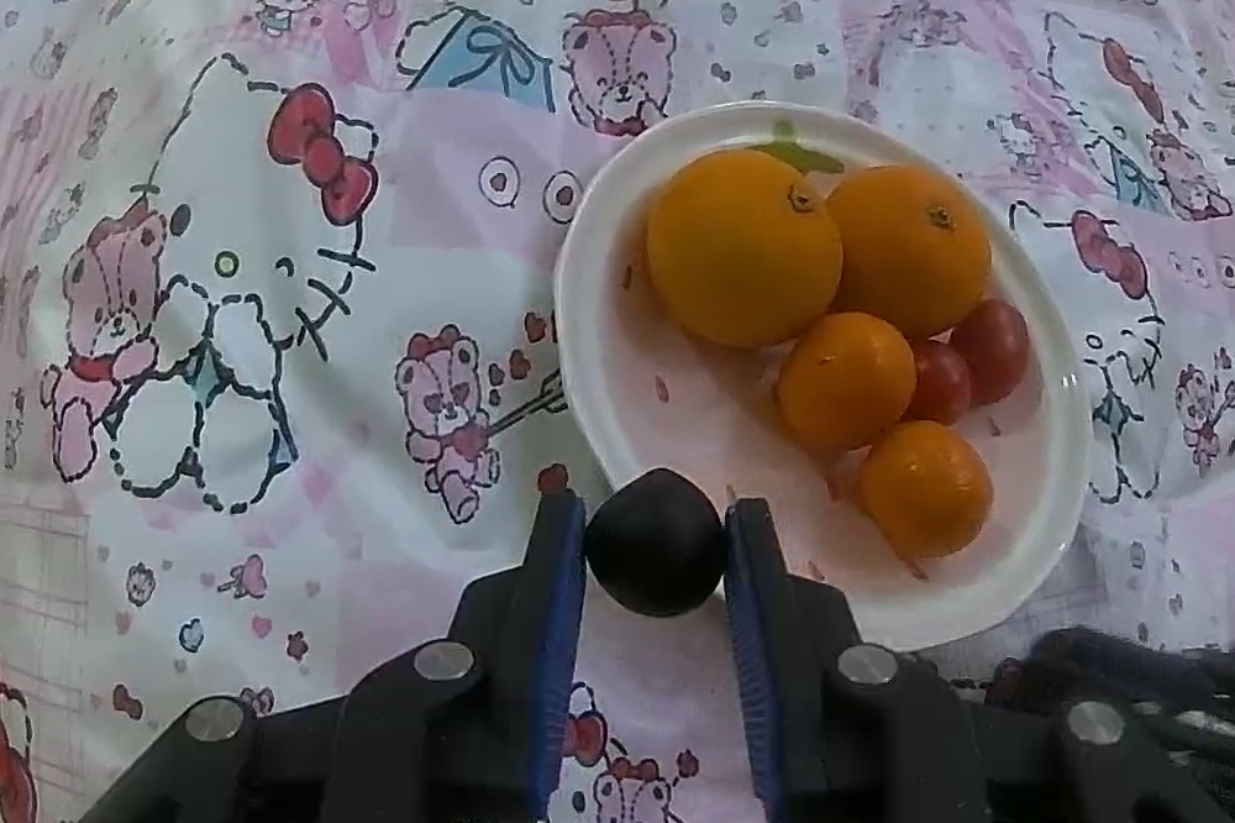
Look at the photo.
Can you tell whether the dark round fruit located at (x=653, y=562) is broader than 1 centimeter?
Yes
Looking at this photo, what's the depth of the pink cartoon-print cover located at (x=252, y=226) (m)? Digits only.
0.199
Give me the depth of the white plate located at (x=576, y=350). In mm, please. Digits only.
205
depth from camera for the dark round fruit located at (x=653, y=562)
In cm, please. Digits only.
11.3
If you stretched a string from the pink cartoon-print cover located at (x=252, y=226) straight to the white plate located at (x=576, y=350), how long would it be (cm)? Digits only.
10.2
